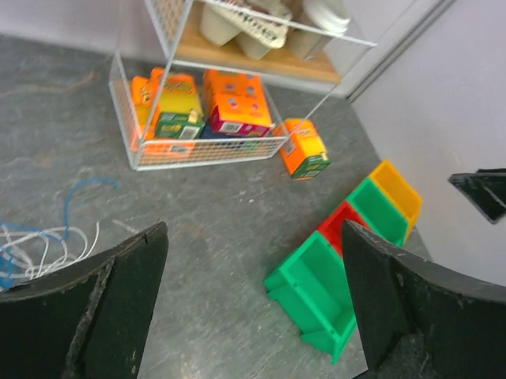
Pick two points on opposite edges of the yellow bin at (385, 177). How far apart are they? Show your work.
Real size: about 17.7 cm
Opposite edges: (382, 162), (415, 223)
Apparent size = sqrt((415 - 382)^2 + (223 - 162)^2) = 69 px
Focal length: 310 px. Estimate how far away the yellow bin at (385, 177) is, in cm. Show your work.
Depth = focal length * real size / apparent size = 310 * 17.7 / 69 = 79.5 cm
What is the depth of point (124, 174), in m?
0.513
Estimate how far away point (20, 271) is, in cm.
38.3
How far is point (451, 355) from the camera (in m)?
0.066
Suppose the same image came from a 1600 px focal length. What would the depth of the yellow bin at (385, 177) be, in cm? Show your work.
Depth = focal length * real size / apparent size = 1600 * 17.7 / 69 = 410.4 cm
